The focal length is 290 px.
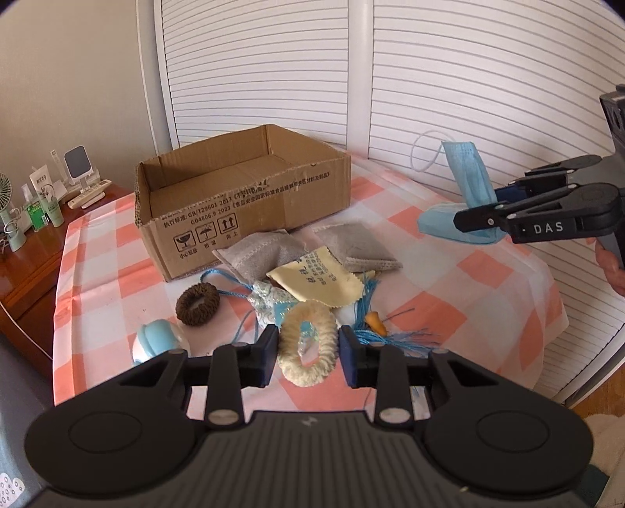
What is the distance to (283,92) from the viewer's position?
62.3 cm

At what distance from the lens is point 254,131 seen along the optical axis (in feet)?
1.625

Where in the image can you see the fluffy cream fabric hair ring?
(309, 344)

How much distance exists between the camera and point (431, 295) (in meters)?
0.268

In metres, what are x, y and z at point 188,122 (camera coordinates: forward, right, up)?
(0.871, -0.421, 0.488)

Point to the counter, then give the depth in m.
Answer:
(488, 289), 0.263 m

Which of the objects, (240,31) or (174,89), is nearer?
(240,31)

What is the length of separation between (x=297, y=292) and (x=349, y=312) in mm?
49

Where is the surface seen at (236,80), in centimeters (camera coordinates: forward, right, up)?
(66.9, -19.8, 50.0)

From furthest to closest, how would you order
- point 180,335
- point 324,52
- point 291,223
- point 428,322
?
1. point 324,52
2. point 291,223
3. point 428,322
4. point 180,335

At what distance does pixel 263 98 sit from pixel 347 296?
0.623 metres

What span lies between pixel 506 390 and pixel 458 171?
0.662 ft

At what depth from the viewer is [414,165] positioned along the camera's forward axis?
0.529m

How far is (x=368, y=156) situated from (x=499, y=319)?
44.2 cm

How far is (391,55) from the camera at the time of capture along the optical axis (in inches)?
16.41

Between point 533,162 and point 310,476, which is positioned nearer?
point 310,476

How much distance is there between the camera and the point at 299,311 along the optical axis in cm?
15.9

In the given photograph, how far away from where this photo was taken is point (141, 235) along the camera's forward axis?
0.802 ft

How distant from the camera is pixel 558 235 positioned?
0.130 meters
